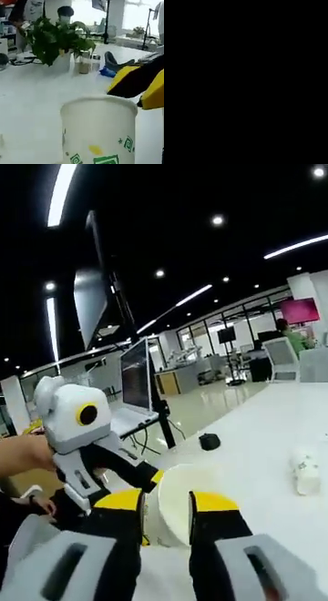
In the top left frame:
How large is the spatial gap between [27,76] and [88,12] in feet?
17.68

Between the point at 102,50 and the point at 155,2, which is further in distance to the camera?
the point at 155,2

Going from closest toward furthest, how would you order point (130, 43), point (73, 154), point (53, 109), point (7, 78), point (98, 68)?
point (73, 154) < point (53, 109) < point (7, 78) < point (98, 68) < point (130, 43)

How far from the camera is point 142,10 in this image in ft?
15.96

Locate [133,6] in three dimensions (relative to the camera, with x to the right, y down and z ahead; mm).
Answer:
(1772, -2785, 4970)

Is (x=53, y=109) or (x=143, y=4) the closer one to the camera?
(x=53, y=109)

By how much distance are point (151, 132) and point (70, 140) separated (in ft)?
1.29

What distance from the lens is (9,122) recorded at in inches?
16.90

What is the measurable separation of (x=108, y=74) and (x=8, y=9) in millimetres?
5774

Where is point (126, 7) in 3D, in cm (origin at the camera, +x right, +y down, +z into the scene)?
(155.2, -277.1, 507.6)

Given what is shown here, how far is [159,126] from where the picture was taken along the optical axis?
436mm

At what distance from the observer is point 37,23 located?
81.5 centimetres

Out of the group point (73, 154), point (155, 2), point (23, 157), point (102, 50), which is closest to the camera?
point (73, 154)

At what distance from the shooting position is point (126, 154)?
89 mm

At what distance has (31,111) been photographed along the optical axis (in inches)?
19.39

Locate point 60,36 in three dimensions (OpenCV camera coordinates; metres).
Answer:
(-0.112, -0.229, 0.751)

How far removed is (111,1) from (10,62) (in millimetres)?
5322

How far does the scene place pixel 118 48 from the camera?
1.73 metres

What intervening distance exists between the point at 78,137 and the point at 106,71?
0.75m

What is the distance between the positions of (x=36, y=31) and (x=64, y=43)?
156 millimetres

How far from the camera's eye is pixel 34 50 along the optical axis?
32.55 inches

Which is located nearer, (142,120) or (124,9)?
(142,120)

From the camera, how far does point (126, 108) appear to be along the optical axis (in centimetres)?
10.2
